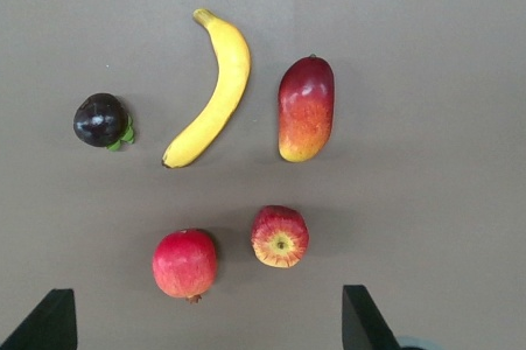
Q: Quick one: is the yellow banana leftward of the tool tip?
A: Yes.
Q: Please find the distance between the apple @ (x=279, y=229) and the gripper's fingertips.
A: 35.6 centimetres.
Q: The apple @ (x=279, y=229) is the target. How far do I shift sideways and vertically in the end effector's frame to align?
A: 5.4 centimetres to the right, 8.4 centimetres down.
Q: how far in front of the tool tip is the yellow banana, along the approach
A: 36.1 centimetres.
